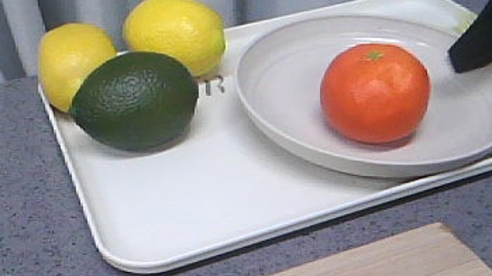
**Looking at a transparency of this image from its reverse side, is the orange at pixel <374, 89> to the left or right?**
left

**Moving sideways, through which edge could the orange at pixel <374, 89> leave the frame after the shorter trip: right or left?**
right

